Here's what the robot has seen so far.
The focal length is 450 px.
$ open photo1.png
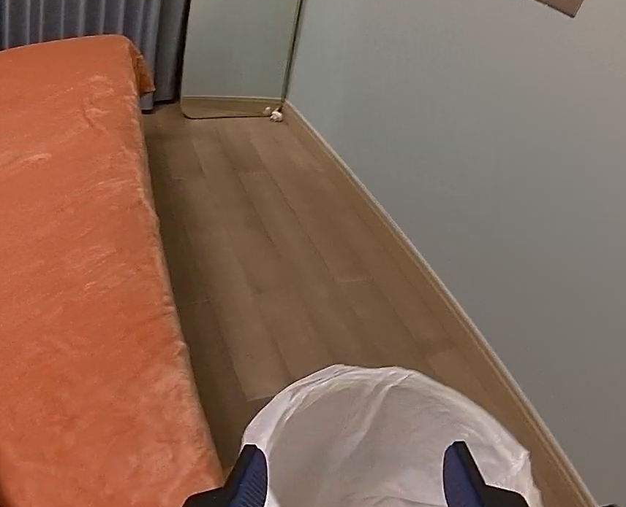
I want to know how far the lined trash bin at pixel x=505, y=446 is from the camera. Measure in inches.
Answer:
13.8
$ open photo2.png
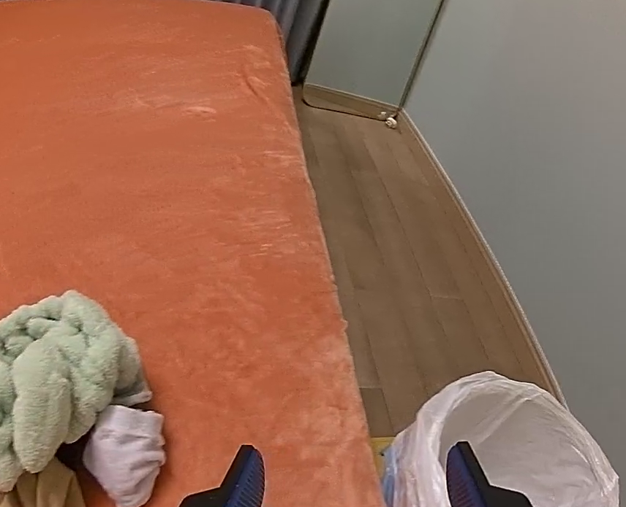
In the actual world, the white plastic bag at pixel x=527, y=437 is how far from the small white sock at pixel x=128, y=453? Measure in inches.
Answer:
16.0
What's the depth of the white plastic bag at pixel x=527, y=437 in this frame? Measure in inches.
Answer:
16.9
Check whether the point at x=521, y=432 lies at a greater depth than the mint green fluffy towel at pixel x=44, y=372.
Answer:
yes
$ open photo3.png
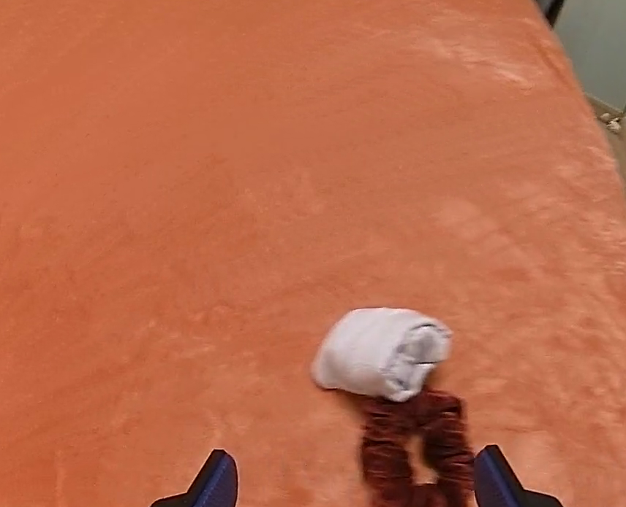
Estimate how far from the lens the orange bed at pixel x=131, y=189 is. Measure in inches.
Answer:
13.1
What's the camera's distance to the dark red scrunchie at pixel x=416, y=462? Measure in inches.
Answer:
8.9
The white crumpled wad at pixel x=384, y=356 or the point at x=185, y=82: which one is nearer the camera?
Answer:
white crumpled wad at pixel x=384, y=356
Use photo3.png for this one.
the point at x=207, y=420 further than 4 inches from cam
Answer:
yes
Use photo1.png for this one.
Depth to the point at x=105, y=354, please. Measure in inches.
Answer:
14.9
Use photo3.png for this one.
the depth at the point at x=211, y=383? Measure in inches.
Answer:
9.7
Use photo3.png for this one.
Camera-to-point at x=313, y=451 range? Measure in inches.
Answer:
9.0
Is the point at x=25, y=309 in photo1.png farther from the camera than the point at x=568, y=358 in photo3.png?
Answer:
yes
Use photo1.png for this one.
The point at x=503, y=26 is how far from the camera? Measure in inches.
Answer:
36.8
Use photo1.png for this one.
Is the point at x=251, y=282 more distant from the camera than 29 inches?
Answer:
yes
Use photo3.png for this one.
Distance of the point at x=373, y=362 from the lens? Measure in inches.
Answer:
8.6
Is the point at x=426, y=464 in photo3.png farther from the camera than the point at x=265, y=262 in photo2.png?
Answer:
no
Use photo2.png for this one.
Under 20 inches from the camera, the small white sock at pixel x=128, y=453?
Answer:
yes
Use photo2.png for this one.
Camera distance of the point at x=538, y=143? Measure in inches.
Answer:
48.7
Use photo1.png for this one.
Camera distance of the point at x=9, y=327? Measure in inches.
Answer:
14.7
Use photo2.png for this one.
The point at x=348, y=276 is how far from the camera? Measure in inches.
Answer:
48.8
